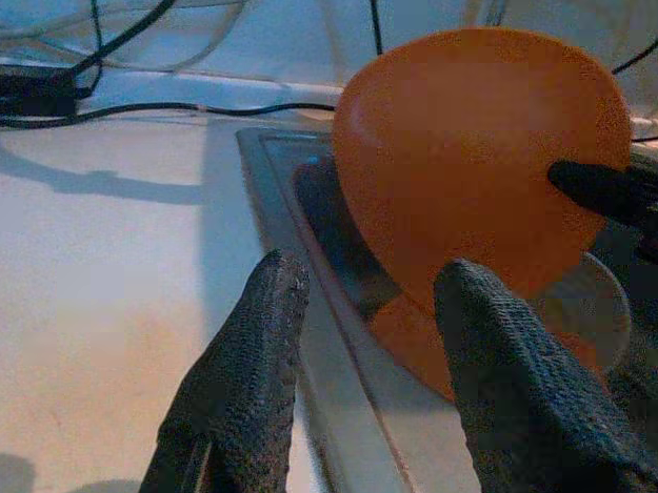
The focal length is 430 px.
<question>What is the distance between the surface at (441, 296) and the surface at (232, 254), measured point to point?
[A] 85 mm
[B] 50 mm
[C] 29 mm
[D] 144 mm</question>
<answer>D</answer>
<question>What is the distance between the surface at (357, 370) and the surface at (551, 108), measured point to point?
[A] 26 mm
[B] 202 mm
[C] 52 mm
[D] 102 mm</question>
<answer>B</answer>
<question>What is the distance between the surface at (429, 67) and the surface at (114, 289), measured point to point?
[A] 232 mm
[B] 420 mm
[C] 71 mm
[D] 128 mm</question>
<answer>A</answer>
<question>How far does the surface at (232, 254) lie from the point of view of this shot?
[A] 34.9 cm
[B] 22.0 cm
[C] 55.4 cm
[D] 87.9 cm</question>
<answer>B</answer>
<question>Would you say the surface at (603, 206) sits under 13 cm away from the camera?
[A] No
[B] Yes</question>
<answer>A</answer>
